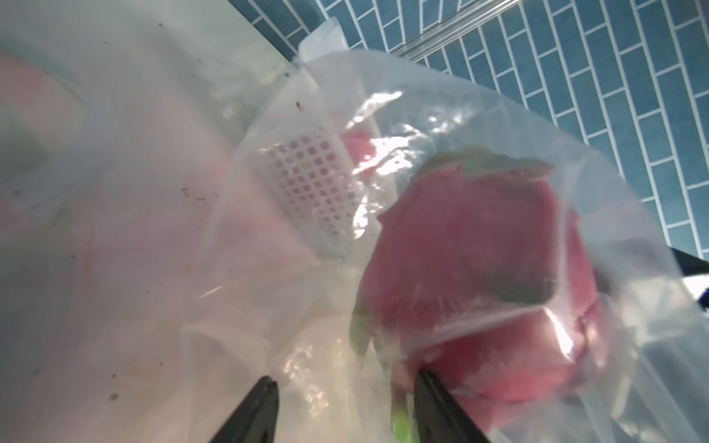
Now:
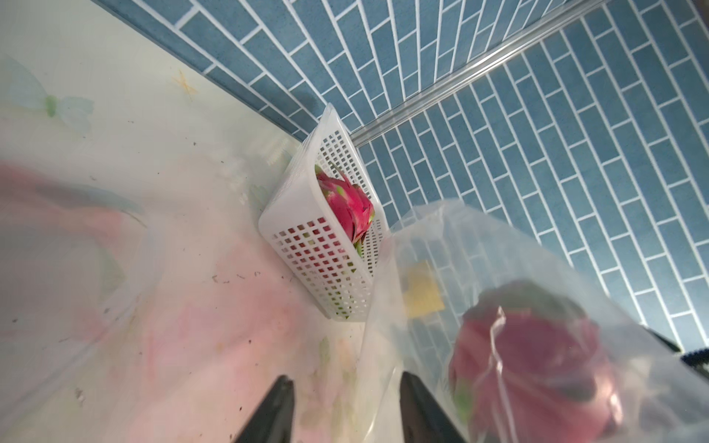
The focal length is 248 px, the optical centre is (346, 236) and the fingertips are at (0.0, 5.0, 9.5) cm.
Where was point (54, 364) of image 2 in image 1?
out of view
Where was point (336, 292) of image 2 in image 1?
[334, 232]
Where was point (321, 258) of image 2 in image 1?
[317, 189]
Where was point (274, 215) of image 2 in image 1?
[263, 130]
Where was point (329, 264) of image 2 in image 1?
[327, 196]
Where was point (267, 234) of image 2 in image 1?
[254, 156]
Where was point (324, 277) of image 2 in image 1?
[321, 212]
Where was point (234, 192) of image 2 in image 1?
[215, 101]
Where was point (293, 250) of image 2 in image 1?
[286, 177]
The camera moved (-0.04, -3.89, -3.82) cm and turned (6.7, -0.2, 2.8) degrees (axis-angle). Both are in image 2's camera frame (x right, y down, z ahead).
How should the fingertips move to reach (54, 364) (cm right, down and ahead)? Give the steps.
Match in image 1: out of view, so can't triangulate
Depth by eye ≈ 12.0 cm
Right of the camera ≈ -14.3 cm
Down from the camera ≈ 5.8 cm
From the fingertips = (right, down, depth) - fingertips = (-14.3, 5.8, 12.0) - (0.0, 5.0, 9.5) = (-14.3, 0.8, 2.5) cm
Between the fingers? no
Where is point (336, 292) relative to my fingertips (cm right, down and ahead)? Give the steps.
Match in image 1: (334, 232)
Lens distortion: small, but non-square pixels can throw off triangulation
Depth by eye ≈ 32.2 cm
Right of the camera ≈ -1.3 cm
Down from the camera ≈ 6.8 cm
From the fingertips = (right, down, depth) - fingertips = (-1.3, 6.8, 32.2) - (0.0, 5.0, 9.5) = (-1.3, 1.8, 22.7) cm
Between the fingers? no
